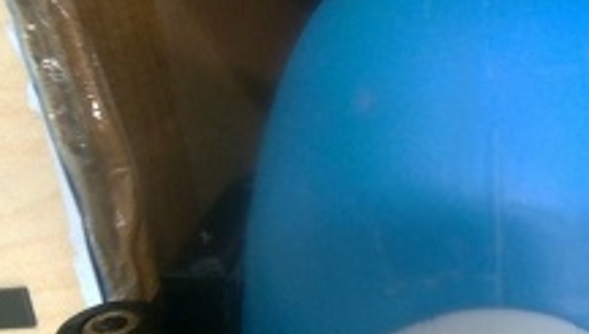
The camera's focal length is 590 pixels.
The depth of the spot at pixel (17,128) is 28.6 cm.
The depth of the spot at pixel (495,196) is 6.1 cm.
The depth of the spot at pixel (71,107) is 7.8 cm.
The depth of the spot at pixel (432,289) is 6.2 cm.
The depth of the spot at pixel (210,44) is 11.8 cm.
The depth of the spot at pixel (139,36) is 9.2 cm.
